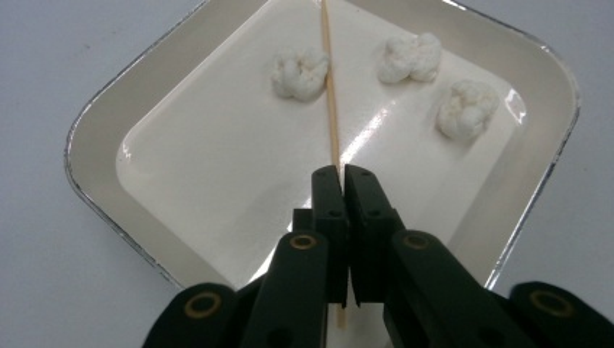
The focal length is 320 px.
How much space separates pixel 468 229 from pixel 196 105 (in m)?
0.12

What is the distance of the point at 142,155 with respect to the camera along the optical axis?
0.13 meters

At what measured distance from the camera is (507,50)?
0.420 ft

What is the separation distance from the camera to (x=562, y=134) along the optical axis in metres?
0.11

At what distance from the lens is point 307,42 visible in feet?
0.48

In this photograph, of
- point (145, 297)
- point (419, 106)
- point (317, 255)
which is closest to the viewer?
point (317, 255)

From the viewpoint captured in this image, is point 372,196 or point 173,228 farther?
point 173,228

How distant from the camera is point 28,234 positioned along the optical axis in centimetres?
12.2

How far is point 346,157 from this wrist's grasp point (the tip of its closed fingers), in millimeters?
20

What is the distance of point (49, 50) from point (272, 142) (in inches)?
5.07

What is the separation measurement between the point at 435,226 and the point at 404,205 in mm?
13

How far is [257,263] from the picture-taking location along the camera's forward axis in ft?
0.37

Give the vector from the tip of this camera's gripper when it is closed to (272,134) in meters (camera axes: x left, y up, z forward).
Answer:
(0.024, 0.024, 0.018)

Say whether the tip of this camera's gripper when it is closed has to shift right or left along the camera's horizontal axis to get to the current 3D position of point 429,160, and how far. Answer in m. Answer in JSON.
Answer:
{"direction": "right", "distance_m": 0.038}

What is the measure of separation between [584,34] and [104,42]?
0.23 m

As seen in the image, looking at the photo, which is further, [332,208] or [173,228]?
[173,228]

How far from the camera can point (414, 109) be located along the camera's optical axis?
0.13m

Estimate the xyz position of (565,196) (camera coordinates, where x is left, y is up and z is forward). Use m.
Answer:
(-0.098, -0.008, 0.118)

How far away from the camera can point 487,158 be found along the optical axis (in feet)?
0.40

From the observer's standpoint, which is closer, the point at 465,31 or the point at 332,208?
the point at 332,208

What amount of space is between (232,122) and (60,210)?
0.08 m

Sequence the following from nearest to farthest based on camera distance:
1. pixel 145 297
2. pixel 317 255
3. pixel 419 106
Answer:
pixel 317 255, pixel 145 297, pixel 419 106

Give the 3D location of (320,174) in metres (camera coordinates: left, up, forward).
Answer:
(-0.004, 0.000, 0.097)

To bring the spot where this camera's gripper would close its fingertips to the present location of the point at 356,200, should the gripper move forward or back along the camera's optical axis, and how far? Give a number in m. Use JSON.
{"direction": "back", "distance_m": 0.030}

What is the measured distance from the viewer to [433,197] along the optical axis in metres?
0.12

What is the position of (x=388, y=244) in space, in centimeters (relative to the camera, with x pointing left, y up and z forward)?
(-1.9, -1.6, 7.3)

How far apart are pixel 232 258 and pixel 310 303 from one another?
6.6 cm
